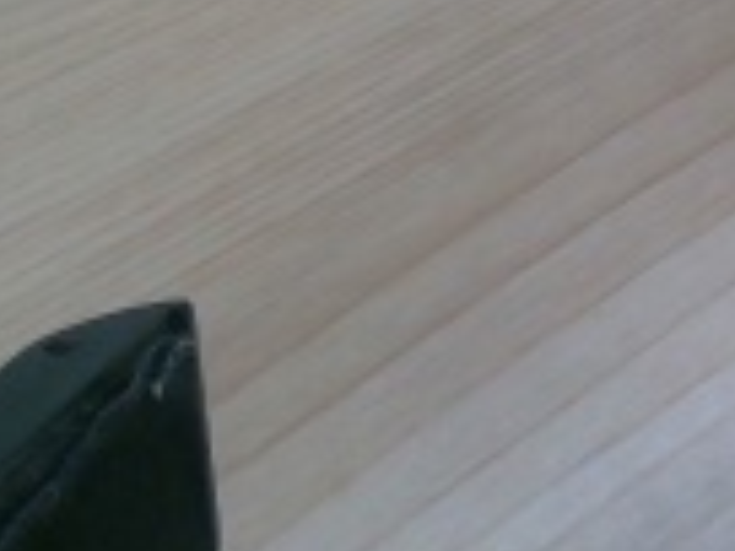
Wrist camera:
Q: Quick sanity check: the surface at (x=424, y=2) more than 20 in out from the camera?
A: no
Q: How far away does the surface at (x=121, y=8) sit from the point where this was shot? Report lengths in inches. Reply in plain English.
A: Seen from the camera, the surface at (x=121, y=8) lies at a depth of 8.2 in.
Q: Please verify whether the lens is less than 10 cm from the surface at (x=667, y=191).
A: no
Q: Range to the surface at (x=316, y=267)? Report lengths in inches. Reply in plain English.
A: The estimated depth of the surface at (x=316, y=267) from the camera is 6.8 in.
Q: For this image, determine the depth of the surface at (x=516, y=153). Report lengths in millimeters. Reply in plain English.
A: The distance between the lens and the surface at (x=516, y=153) is 174 mm.
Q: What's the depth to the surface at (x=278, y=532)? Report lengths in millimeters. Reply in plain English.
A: The depth of the surface at (x=278, y=532) is 155 mm.
